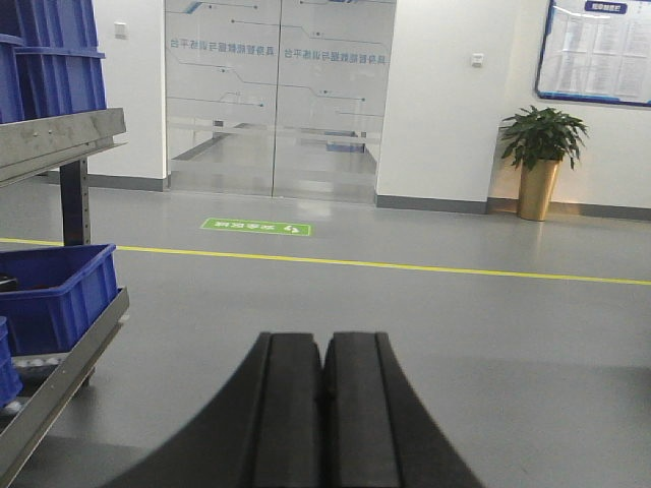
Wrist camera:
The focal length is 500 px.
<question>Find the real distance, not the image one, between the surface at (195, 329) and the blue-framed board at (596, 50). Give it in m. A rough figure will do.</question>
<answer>It's about 4.1 m.</answer>
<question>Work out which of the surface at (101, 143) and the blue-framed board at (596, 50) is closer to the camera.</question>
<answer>The surface at (101, 143) sits closer.</answer>
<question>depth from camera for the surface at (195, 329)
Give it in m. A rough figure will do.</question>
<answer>That's 2.1 m.</answer>
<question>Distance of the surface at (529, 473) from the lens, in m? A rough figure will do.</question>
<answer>Looks like 1.4 m.</answer>
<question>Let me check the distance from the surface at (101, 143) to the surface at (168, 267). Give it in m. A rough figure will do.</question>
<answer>It's about 1.5 m.</answer>
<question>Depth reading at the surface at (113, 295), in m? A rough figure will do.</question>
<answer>About 1.4 m.</answer>
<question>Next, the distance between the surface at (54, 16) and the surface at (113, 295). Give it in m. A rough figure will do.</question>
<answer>Looks like 0.7 m.</answer>
